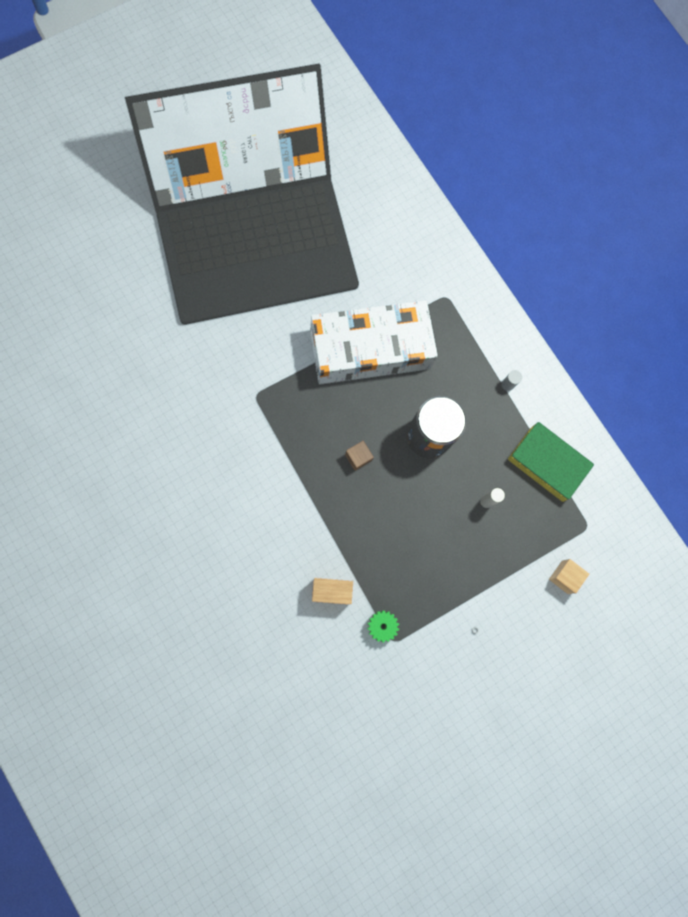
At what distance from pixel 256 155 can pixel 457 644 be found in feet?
2.758

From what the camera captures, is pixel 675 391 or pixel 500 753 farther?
pixel 675 391

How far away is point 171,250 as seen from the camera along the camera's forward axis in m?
1.275

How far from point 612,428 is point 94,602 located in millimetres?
1502

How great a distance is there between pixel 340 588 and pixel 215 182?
689mm

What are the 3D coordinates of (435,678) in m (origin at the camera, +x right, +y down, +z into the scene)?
(0.139, 0.334, 1.182)

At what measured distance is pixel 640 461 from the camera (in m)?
2.123

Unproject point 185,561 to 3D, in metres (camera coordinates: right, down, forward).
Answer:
(-0.242, 0.158, 1.190)

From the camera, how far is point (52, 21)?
5.729 feet

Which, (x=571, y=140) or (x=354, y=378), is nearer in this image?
(x=354, y=378)

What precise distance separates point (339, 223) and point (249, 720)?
80.8 cm

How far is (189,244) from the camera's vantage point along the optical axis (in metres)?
1.279

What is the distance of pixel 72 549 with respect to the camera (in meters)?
1.182

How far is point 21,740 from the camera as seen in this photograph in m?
1.124

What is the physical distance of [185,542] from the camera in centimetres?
119.6

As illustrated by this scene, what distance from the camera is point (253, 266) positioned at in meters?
1.280

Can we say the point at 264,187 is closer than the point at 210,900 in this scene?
No
